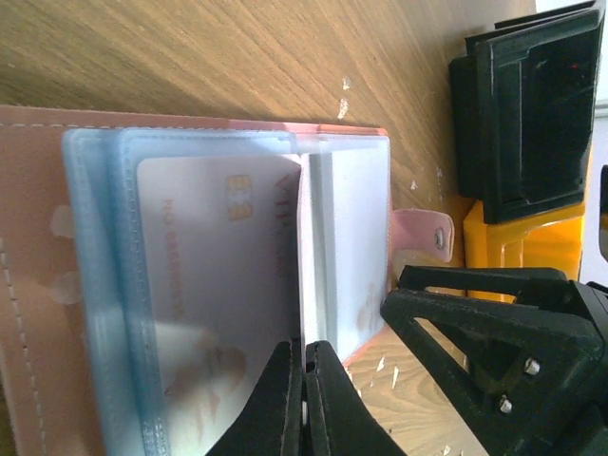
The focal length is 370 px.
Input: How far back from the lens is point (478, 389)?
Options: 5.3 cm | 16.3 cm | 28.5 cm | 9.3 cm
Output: 16.3 cm
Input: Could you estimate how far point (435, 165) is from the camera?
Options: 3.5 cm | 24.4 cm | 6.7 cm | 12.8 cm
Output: 24.4 cm
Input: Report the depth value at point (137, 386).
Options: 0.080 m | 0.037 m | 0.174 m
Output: 0.080 m
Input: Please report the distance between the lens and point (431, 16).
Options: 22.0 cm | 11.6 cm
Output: 22.0 cm
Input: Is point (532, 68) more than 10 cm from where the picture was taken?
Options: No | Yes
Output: Yes
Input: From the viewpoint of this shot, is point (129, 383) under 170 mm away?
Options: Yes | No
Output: Yes
